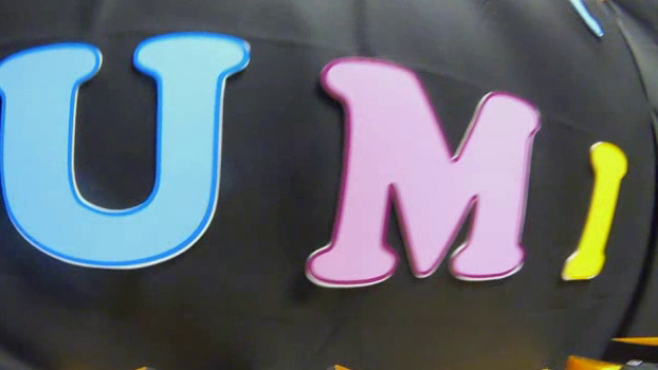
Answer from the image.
the spot at pixel [434, 204] camera range: 406 mm.
distance from camera to the spot at pixel [480, 203]: 423 mm.
distance camera to the spot at pixel [50, 65]: 289 mm.
real distance the spot at pixel [494, 192] to the spot at pixel [322, 145]: 248 mm.
depth reading for the spot at pixel [322, 145]: 376 mm.
